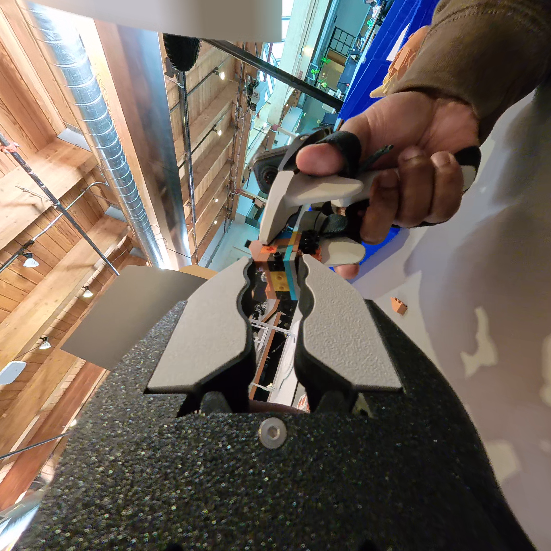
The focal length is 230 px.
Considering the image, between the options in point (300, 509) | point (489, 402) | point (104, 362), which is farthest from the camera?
point (104, 362)

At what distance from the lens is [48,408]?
358.5 centimetres

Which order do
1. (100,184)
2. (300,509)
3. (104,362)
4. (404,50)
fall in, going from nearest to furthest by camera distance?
(300,509) < (404,50) < (104,362) < (100,184)

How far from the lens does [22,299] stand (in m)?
2.820

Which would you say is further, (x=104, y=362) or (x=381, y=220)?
(x=104, y=362)

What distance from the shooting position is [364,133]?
16.5cm

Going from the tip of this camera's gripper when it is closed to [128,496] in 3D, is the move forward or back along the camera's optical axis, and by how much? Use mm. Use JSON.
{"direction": "back", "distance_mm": 103}

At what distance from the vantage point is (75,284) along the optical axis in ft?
10.069

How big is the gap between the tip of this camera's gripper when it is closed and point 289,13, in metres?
7.144

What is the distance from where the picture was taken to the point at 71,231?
311.1cm

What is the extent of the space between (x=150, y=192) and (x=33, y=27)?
2.020 m

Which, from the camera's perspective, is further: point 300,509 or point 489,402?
point 489,402

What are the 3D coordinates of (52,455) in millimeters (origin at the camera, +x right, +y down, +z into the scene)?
(-4358, 3516, 4521)

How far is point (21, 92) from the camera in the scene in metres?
1.994

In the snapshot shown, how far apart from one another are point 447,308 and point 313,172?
163 mm

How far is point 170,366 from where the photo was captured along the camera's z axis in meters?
0.068

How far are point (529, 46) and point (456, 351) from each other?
22.0cm

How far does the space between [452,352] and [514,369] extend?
4.2 centimetres

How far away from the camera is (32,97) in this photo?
2087 millimetres

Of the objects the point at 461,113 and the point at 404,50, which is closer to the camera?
the point at 461,113

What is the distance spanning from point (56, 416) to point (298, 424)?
6.035 m

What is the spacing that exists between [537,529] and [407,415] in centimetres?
12.8

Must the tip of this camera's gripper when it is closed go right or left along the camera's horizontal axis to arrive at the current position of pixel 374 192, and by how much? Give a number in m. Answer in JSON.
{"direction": "right", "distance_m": 0.074}

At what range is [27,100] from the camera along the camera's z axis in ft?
6.753

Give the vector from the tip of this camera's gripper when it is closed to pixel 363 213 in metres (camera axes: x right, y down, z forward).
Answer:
(0.072, -0.042, 0.045)

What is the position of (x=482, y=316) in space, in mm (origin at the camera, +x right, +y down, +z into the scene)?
(150, 30, 168)

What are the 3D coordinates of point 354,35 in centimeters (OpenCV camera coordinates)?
(160.4, -488.9, 470.8)
